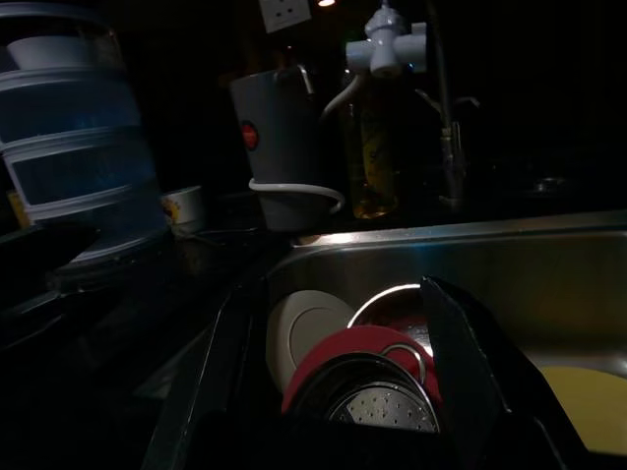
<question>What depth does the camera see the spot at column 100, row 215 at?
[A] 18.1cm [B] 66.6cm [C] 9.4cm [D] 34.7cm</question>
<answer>B</answer>
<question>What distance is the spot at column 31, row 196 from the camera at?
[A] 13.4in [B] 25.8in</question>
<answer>B</answer>
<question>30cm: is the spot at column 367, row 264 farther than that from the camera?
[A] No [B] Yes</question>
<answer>B</answer>
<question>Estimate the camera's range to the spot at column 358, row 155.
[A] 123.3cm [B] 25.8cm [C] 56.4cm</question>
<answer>C</answer>
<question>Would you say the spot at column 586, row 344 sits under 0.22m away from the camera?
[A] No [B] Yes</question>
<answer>A</answer>
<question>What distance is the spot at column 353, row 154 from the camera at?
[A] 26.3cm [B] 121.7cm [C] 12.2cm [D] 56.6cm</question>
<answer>D</answer>
